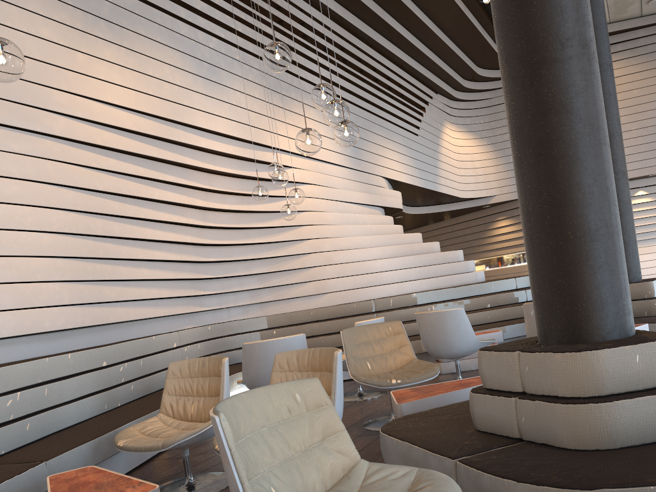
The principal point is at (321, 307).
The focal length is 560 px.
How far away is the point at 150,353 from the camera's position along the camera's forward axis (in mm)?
5390

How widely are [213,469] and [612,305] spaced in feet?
8.90

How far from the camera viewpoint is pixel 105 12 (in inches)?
186

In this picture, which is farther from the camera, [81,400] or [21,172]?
[81,400]

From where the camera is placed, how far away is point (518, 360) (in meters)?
2.29

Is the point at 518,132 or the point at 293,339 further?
the point at 293,339

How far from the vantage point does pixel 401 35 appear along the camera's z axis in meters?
10.0

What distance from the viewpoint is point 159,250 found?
546 centimetres

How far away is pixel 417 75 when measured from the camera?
11571mm

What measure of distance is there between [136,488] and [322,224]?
5482 millimetres

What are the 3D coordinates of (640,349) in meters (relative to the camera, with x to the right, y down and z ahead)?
(1.16, 0.15, 2.05)

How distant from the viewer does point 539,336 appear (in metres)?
2.42

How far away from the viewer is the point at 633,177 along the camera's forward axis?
13.1 m

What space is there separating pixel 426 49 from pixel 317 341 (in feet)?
23.1

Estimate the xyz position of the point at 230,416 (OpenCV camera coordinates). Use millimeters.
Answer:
(-286, 346, 1782)

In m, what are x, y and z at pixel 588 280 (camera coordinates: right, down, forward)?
(1.05, -0.10, 2.21)

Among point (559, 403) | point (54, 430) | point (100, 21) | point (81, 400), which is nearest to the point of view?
point (559, 403)

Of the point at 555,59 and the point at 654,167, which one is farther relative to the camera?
the point at 654,167

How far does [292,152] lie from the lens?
23.3ft

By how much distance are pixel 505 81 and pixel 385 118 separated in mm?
7926

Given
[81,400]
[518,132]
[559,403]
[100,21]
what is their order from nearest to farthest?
[559,403]
[518,132]
[81,400]
[100,21]

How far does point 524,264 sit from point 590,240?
1365cm

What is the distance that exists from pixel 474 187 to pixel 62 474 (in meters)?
12.7
